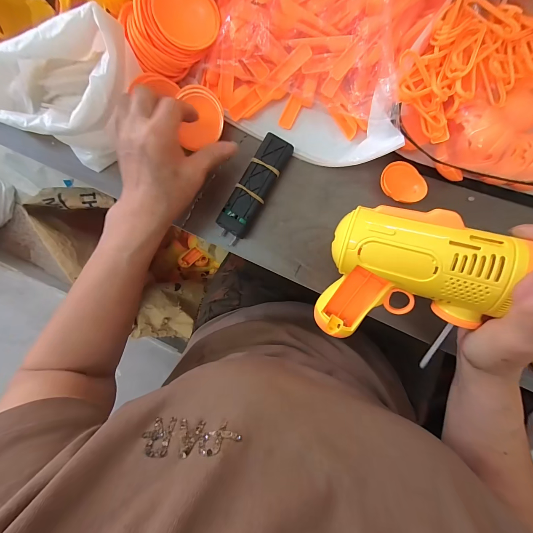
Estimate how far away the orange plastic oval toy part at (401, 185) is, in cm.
27.4
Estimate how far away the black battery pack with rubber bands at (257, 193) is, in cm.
29.1
